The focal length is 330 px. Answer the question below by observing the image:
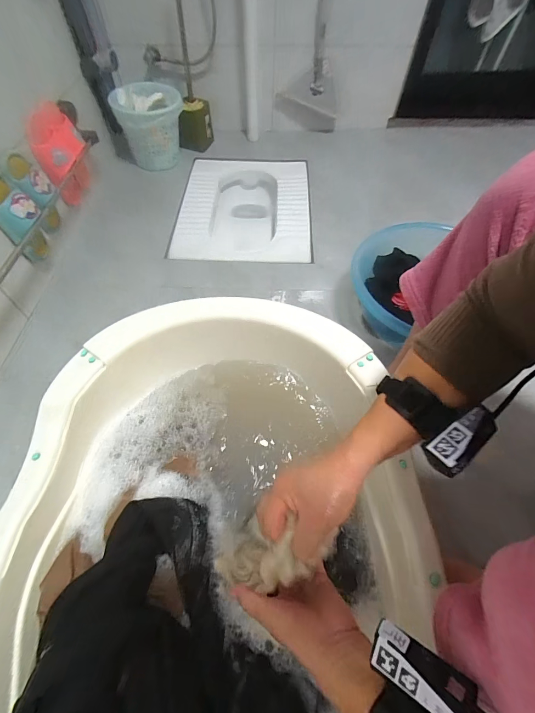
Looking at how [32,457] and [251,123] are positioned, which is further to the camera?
[251,123]

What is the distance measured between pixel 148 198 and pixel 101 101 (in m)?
0.337

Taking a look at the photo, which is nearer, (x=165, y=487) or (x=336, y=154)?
(x=165, y=487)

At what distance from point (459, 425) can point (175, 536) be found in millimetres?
380

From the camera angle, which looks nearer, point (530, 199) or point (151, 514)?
point (530, 199)

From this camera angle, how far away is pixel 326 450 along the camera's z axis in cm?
53.2

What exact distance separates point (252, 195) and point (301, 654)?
1.345 meters

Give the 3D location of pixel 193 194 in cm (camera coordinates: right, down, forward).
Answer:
(-29.4, -64.3, 123.8)

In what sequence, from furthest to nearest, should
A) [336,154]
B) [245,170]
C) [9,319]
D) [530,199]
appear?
[336,154] > [245,170] > [9,319] > [530,199]

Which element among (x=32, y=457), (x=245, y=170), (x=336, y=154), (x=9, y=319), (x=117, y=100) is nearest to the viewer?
(x=32, y=457)

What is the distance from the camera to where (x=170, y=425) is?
0.551 metres

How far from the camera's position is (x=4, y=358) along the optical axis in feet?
2.251

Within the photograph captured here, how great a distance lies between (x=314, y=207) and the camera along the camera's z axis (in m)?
1.064

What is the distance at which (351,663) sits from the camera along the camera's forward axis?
30.7 centimetres

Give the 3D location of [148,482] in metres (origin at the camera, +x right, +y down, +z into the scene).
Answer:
(-0.176, 0.183, 0.487)

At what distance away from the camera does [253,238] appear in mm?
1249

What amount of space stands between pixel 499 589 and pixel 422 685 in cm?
9.6

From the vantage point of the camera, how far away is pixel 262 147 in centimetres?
137.6

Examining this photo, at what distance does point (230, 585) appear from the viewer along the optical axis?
0.432 m

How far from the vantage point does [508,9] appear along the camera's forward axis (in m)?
1.092

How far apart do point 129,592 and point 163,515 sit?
88 mm

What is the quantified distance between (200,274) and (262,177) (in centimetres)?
61.6

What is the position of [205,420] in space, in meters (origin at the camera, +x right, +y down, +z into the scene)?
(-0.106, 0.105, 0.553)
